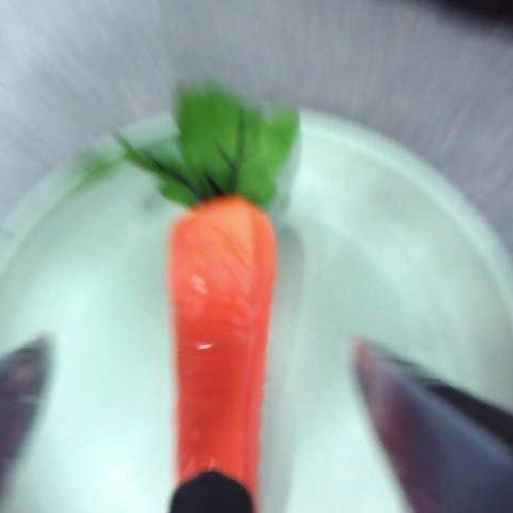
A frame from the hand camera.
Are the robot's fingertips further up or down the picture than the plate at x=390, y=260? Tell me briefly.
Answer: In the picture, the robot's fingertips appear further down.
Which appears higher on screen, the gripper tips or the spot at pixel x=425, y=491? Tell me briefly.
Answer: In the shot, the gripper tips appear higher than the spot at pixel x=425, y=491.
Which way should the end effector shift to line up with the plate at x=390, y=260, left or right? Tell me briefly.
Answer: Easy: right.
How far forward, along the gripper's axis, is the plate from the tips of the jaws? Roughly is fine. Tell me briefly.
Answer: 2 inches in the pointing direction.
